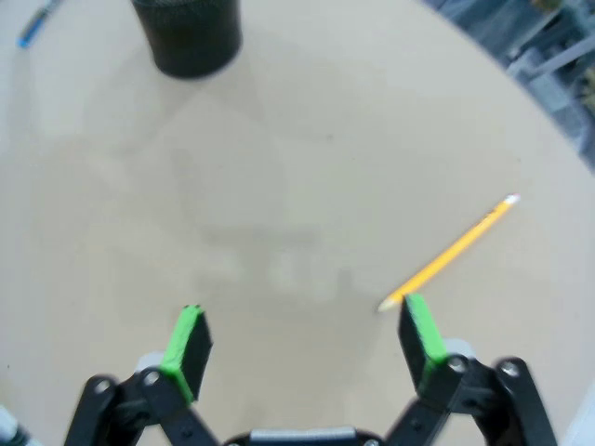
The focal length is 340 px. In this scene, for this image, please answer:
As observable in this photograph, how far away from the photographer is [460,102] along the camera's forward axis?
0.285m

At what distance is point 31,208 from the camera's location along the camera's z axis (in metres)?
0.221

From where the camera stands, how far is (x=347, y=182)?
261 mm

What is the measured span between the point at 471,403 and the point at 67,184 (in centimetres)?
29.5

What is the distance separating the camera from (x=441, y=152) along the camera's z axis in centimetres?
27.6

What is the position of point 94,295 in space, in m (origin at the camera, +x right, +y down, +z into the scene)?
(-0.158, 0.052, 0.225)

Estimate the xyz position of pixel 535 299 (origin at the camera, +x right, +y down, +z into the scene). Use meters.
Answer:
(0.243, 0.072, 0.280)

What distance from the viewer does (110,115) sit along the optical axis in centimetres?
23.8

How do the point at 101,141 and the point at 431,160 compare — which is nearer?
the point at 101,141

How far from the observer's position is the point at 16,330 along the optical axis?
8.23 inches

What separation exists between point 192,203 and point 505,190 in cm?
28.4

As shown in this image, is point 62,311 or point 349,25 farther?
point 349,25

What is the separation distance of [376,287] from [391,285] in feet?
0.042

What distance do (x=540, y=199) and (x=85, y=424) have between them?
1.298ft

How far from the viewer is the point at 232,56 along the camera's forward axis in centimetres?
25.3

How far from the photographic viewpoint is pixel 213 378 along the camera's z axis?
233 millimetres

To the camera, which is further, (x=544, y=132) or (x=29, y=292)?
(x=544, y=132)

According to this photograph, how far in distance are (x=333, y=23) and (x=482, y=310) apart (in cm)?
29.9

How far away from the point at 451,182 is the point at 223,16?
228mm

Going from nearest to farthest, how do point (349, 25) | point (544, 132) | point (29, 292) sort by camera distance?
1. point (29, 292)
2. point (349, 25)
3. point (544, 132)

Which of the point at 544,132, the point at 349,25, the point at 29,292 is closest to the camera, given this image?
the point at 29,292

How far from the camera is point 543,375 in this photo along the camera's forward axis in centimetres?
27.7

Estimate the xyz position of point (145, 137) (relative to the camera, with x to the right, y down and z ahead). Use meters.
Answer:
(-0.121, -0.072, 0.241)
